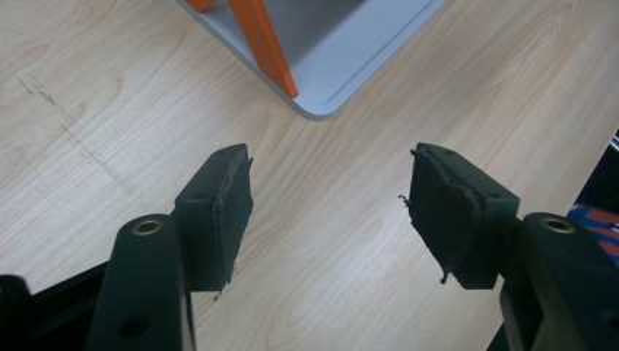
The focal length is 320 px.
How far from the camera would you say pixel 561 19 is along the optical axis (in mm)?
349

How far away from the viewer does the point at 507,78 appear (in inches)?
12.43

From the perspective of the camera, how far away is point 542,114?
31.2 cm

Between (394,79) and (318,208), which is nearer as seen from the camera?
(318,208)

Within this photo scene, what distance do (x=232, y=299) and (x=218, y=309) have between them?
0.012 metres

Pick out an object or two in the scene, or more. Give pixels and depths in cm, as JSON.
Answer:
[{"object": "orange leg", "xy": [266, 44], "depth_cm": 22.4}]

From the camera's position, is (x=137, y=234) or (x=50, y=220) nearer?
(x=137, y=234)

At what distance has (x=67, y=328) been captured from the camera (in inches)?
2.45

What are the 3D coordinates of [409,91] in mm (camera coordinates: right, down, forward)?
(92, -78, 292)

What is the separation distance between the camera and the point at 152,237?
70 millimetres

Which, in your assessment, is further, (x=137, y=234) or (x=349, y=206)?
(x=349, y=206)

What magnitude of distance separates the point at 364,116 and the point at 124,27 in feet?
0.701

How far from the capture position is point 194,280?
8.2 centimetres

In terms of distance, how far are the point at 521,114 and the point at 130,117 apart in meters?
0.352

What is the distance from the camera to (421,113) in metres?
0.288

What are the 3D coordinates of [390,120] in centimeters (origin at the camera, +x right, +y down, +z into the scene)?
(7.2, -4.9, 28.1)

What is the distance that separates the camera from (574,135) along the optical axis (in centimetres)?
31.2

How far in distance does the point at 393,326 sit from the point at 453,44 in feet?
0.881
